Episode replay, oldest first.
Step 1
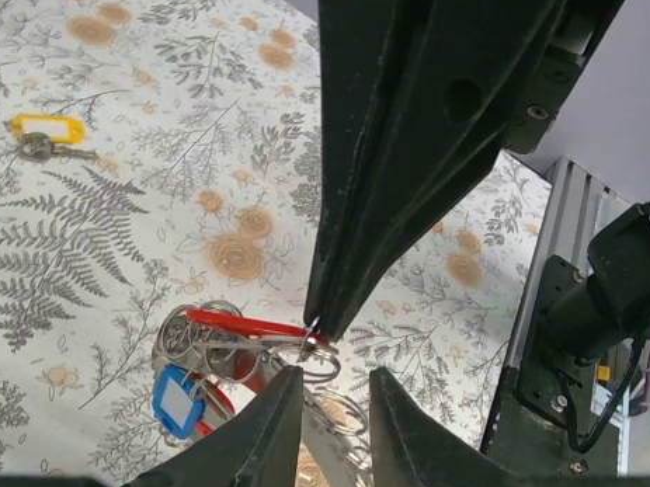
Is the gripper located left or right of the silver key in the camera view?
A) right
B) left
A
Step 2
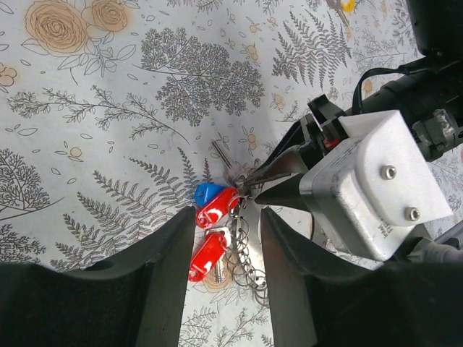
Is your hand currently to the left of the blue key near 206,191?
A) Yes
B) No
B
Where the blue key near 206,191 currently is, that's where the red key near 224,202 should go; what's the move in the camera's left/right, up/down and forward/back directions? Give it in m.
left by 0.016 metres, up by 0.010 metres, back by 0.007 metres
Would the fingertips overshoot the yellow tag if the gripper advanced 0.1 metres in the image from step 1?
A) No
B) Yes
A
